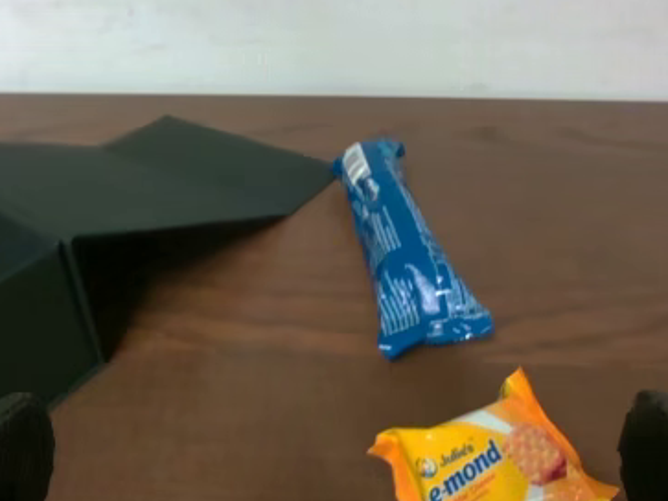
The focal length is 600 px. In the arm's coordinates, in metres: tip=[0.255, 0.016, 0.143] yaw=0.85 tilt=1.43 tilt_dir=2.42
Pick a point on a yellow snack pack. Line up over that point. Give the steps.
Yellow snack pack: pixel (490, 479)
Going straight down, the gripper lands: below the image
Error right in the image: about 0.058 m
Error up in the image: about 0.081 m
Image right, in the arm's axes = (cos(yaw), sin(yaw)) = (cos(0.85), sin(0.85)) = (0.660, 0.751)
Image up, in the arm's axes = (-sin(yaw), cos(yaw)) = (-0.751, 0.660)
Move = error right * image right + error up * image up = 0.058 * (0.660, 0.751) + 0.081 * (-0.751, 0.660) = (-0.023, 0.097) m
Goal = tip + move = (0.255, 0.016) + (-0.023, 0.097) = (0.232, 0.113) m
Length of the move = sqrt((-0.023)^2 + 0.097^2) = 0.100 m
Lined up before the move (within 0.02 m)? 0.100 >= 0.02, so no
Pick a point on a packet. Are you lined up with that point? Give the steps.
Packet: pixel (433, 314)
Going straight down, the gripper lands: below the image
Error right in the image: about 0.047 m
Error up in the image: about 0.166 m
Image right, in the arm's axes = (cos(yaw), sin(yaw)) = (cos(0.85), sin(0.85)) = (0.660, 0.751)
Image up, in the arm's axes = (-sin(yaw), cos(yaw)) = (-0.751, 0.660)
Move = error right * image right + error up * image up = 0.047 * (0.660, 0.751) + 0.166 * (-0.751, 0.660) = (-0.094, 0.145) m
Goal = tip + move = (0.255, 0.016) + (-0.094, 0.145) = (0.161, 0.161) m
Length of the move = sqrt((-0.094)^2 + 0.145^2) = 0.173 m
Lined up (within 0.02 m)? 0.173 >= 0.02, so no
